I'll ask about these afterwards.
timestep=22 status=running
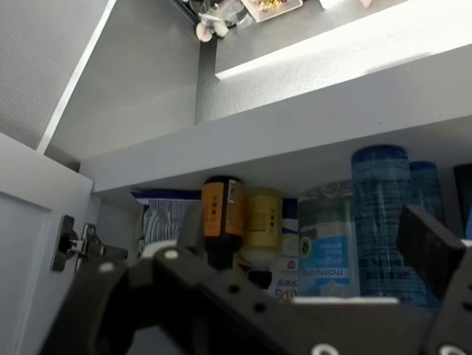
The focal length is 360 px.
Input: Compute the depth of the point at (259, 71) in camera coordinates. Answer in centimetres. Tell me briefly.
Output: Its depth is about 82.6 cm.
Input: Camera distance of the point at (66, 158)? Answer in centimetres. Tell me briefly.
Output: Approximately 50.2 cm.
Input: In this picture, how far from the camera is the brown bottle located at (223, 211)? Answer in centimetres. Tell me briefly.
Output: Somewhere near 37.4 cm.
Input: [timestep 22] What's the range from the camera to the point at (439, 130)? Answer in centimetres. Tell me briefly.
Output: Estimated at 27.7 cm.
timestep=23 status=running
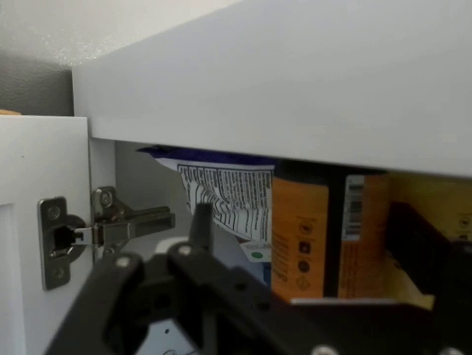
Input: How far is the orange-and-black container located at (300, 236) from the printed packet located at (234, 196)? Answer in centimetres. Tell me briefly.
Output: I'd say 8.6 cm.
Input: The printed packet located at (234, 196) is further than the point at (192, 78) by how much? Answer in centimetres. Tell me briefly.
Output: It's 5.6 cm farther away.
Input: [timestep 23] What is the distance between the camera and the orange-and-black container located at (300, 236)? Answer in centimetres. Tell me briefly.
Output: I'd say 14.2 cm.
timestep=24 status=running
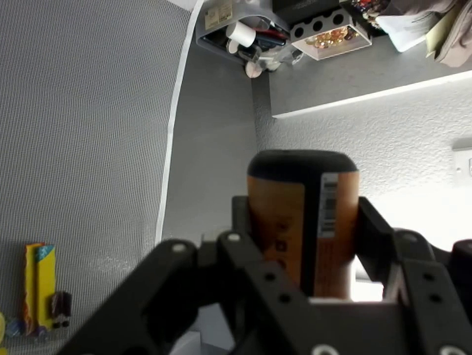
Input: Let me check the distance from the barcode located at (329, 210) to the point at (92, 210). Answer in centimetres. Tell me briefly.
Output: My estimate is 39.2 cm.
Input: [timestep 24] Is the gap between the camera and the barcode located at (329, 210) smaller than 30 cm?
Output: yes
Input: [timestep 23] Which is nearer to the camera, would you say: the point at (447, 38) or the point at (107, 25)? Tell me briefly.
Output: It's the point at (447, 38).
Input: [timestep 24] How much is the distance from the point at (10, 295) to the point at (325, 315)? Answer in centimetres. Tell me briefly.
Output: Just about 40.7 cm.
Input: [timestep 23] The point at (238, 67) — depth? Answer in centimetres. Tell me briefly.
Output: It's about 14.3 cm away.
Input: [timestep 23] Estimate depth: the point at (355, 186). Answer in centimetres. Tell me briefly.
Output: Estimated at 13.5 cm.
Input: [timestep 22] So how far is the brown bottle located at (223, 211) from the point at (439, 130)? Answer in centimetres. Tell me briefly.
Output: Estimated: 20.6 cm.
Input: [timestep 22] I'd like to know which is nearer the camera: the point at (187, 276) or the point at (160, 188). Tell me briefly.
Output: The point at (187, 276).
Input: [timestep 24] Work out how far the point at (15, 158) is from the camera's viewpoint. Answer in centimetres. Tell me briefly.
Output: It's roughly 40.2 cm from the lens.
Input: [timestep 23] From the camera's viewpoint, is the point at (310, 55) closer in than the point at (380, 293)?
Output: yes
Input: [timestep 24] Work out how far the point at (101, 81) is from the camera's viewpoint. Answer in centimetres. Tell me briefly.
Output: It's roughly 48.6 cm from the lens.
